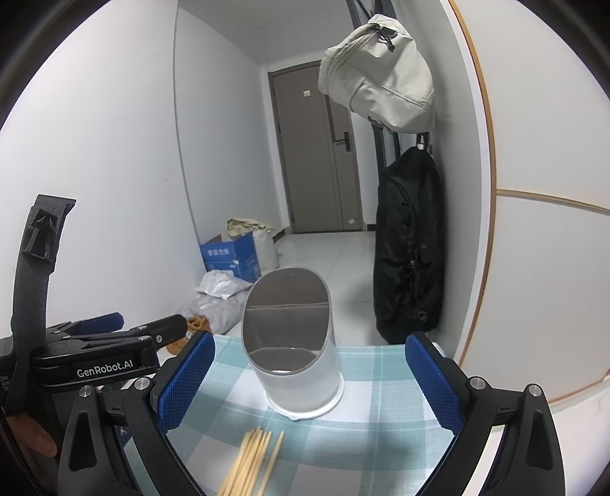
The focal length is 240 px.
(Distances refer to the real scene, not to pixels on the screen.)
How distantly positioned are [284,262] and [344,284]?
67.7 cm

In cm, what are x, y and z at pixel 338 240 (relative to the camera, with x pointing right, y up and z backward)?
(27.0, 24.9, -238.5)

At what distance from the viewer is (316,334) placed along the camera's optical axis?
0.929ft

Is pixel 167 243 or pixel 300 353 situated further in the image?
pixel 167 243

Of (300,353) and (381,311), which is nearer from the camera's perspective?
(300,353)

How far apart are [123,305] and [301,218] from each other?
2189 millimetres

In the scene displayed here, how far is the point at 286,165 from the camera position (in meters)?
2.534

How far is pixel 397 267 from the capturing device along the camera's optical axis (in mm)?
465

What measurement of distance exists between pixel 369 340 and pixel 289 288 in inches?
31.51

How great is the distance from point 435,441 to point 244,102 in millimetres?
2578

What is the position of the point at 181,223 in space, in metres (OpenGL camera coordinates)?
(-0.804, 0.256, -1.273)

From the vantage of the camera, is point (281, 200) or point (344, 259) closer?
point (344, 259)

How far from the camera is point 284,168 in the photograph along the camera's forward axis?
8.335 ft

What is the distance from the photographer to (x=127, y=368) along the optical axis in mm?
88

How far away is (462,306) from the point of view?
1.112 ft

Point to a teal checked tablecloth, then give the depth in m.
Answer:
(362, 431), 0.239 m

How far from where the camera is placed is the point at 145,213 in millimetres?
1004

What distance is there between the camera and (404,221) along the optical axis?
41.5 cm

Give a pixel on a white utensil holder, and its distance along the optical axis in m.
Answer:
(291,342), 0.295 m
